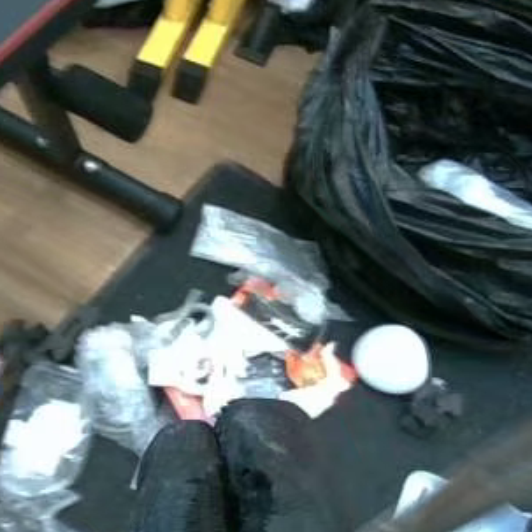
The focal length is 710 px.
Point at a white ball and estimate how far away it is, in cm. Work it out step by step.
Position in the image: (390, 359)
Opposite edges: (352, 359), (431, 359)
Apparent span = 431 - 352 = 79 px
Actual span ≈ 10.3 cm
Depth = focal length × actual span / apparent span = 710 × 10.3 / 79 = 92.6 cm
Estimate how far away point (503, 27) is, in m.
0.966
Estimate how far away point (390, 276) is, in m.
0.937
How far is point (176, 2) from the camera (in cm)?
120.8
